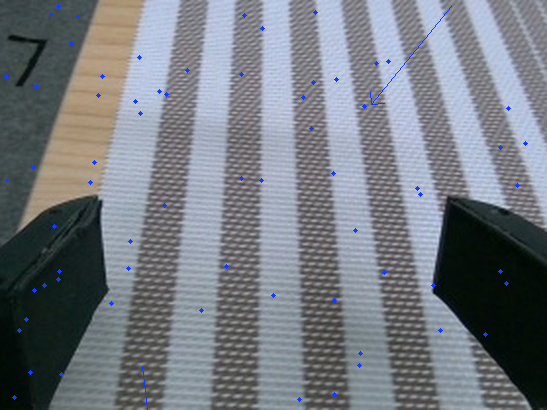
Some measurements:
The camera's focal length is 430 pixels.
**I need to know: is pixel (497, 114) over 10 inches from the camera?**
no

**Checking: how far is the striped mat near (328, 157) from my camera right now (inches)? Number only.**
5.6

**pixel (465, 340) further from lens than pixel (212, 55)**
no

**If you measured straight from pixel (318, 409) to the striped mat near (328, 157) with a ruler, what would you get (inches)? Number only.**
2.9

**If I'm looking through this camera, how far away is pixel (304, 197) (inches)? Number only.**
5.2

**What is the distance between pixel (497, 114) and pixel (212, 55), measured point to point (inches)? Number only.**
4.2

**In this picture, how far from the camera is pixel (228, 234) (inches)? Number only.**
4.8

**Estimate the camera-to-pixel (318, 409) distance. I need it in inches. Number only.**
4.1

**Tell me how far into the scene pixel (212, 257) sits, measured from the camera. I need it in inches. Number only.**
4.7

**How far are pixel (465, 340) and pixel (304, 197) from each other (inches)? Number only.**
2.3

